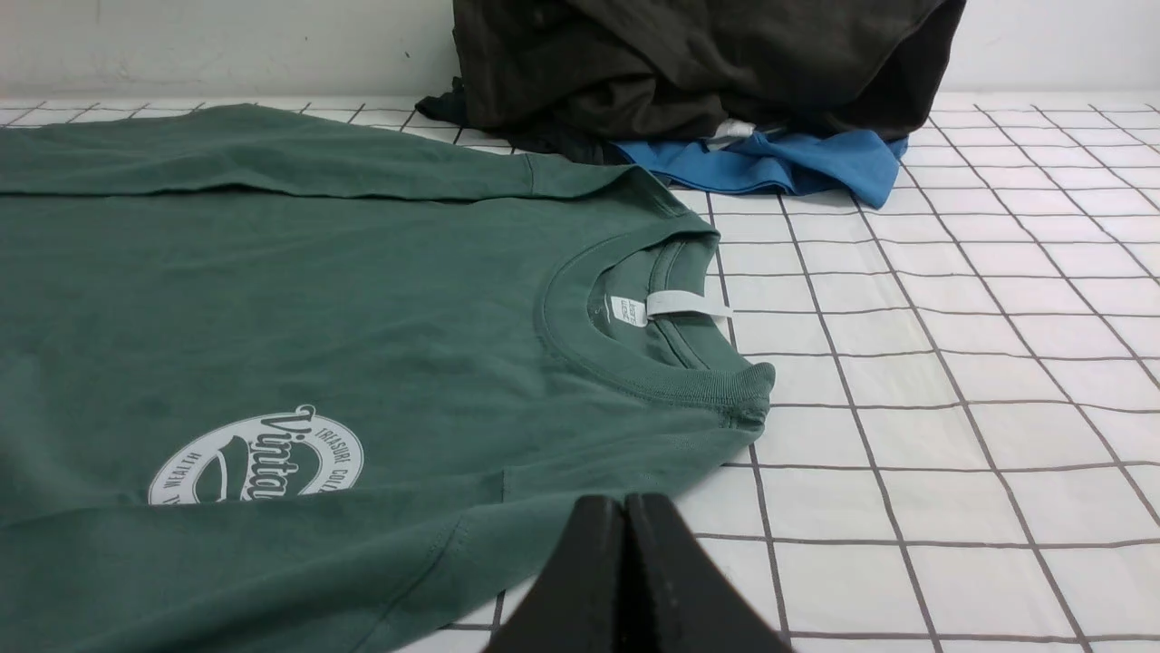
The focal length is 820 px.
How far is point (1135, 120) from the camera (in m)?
0.68
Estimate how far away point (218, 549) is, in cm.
30.5
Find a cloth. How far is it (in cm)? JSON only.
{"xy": [799, 164], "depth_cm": 55.9}
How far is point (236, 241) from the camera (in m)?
0.51
